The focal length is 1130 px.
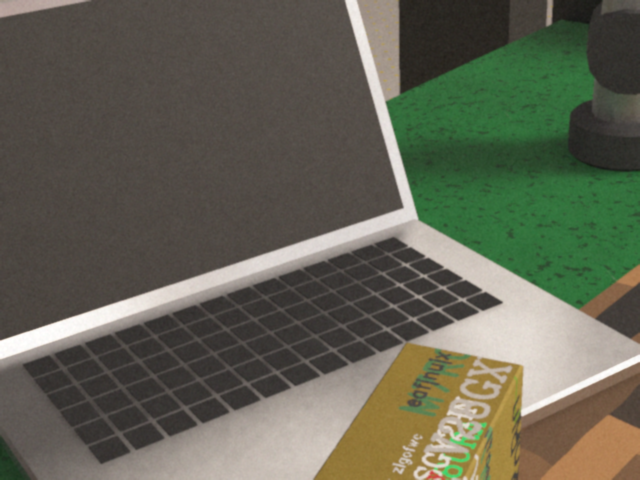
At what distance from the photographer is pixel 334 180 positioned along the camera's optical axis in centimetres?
76.3

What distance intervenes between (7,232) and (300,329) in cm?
18.0

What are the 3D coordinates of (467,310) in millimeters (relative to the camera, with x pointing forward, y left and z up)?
(676, -88, -42)

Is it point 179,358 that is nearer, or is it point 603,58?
point 179,358

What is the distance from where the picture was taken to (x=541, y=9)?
186.8 cm

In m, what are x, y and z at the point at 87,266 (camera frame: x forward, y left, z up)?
(0.678, 0.140, -0.016)

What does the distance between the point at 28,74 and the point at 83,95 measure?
0.035 m

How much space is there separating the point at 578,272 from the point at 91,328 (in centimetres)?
31.6

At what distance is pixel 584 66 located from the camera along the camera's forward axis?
1.117 meters

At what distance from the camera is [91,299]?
67.7 centimetres

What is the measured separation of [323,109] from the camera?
76.3 centimetres

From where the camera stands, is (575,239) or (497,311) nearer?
(497,311)

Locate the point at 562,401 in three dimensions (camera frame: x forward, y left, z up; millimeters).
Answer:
(599, -129, -86)

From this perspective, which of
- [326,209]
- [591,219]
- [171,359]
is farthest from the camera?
[591,219]

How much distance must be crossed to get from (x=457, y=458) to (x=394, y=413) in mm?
26

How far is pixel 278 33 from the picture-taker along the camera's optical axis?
0.751 m

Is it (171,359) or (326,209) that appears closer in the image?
(171,359)

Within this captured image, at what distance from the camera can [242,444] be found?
568mm

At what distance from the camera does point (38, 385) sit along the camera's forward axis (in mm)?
624

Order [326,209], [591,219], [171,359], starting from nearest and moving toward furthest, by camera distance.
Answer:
[171,359] → [326,209] → [591,219]

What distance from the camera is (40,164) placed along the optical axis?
669mm

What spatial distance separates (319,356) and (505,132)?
1.314 ft

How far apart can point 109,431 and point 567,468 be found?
0.233 metres
